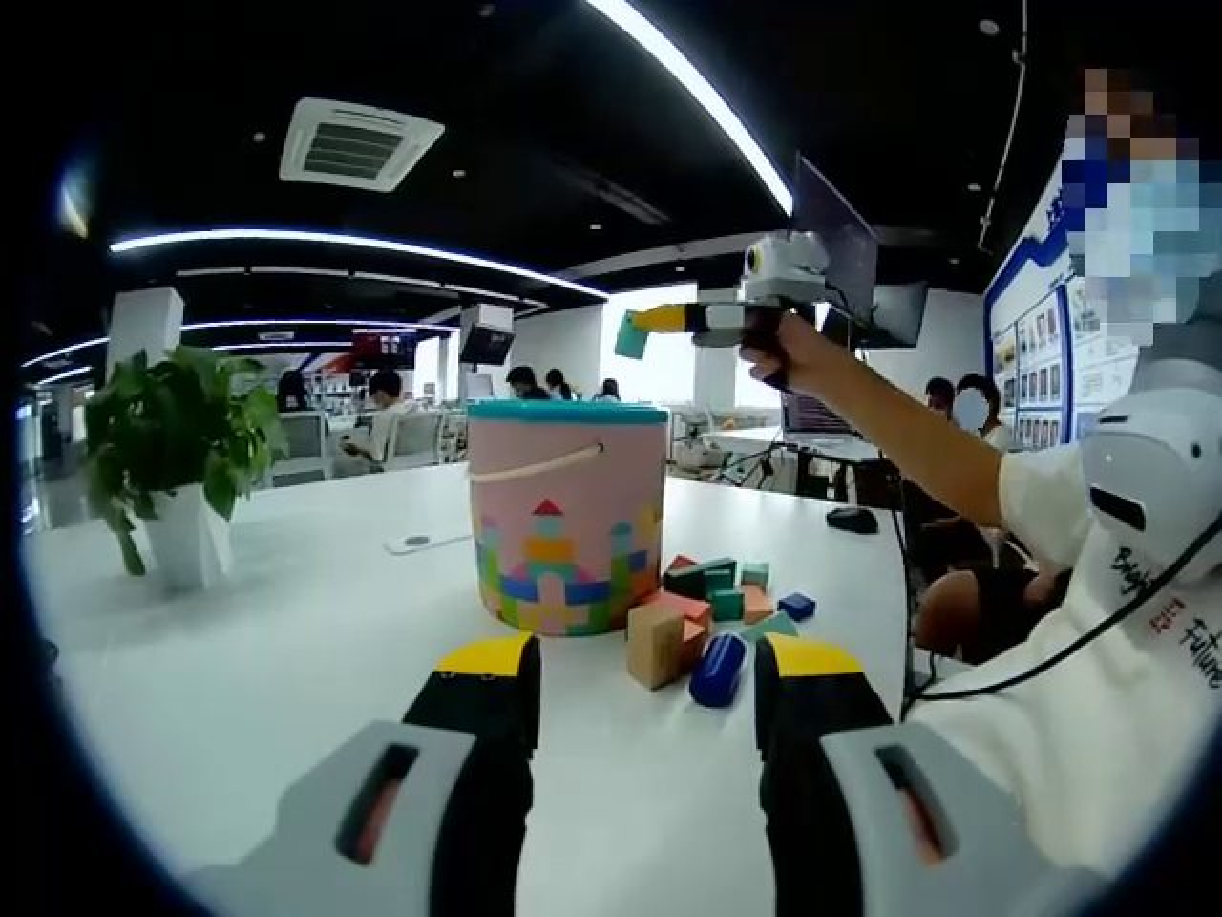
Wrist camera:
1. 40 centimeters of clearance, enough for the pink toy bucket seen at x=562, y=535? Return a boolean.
true
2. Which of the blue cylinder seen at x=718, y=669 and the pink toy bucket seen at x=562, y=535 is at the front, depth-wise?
the blue cylinder
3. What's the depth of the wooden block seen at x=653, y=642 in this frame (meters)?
0.259 meters, roughly.
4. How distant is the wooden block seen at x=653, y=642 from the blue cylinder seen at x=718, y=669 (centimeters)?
They're about 5.0 centimeters apart.
